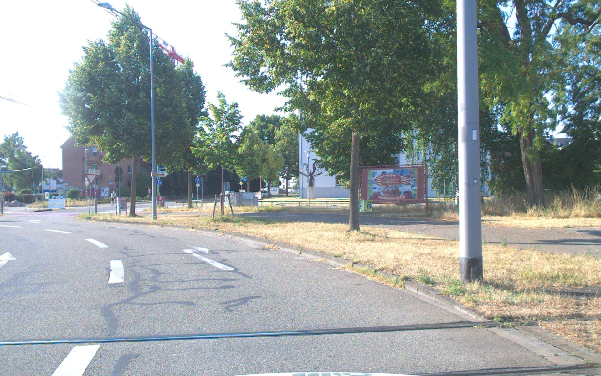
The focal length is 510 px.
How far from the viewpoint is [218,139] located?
23543 mm

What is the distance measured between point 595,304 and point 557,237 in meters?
8.66

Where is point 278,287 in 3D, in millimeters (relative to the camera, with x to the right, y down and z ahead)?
(-433, 1563, 8080)

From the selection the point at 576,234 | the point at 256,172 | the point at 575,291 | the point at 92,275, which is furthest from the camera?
the point at 256,172

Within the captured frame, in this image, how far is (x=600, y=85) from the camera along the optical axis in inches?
953

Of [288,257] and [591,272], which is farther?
[288,257]

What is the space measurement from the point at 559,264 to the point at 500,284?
2.41 m

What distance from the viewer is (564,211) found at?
20.5 m

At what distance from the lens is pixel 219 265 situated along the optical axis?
34.8 ft

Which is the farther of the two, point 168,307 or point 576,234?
point 576,234

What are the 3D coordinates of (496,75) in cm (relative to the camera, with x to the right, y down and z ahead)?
(691, -377, 1829)

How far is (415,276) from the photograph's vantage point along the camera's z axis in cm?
819

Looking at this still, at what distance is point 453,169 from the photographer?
2976 centimetres

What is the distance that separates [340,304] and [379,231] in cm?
1070

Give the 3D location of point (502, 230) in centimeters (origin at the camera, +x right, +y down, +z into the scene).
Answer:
(652, 144, 1669)

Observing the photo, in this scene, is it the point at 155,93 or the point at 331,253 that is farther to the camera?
the point at 155,93

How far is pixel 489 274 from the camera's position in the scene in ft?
27.5

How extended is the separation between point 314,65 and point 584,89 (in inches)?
670

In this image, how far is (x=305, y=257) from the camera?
1218cm

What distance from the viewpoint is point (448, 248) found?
12296 mm

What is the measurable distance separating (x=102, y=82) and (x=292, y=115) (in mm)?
15656

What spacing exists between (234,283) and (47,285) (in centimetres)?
317

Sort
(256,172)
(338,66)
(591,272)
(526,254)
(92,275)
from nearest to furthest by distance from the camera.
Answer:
(591,272), (92,275), (526,254), (338,66), (256,172)
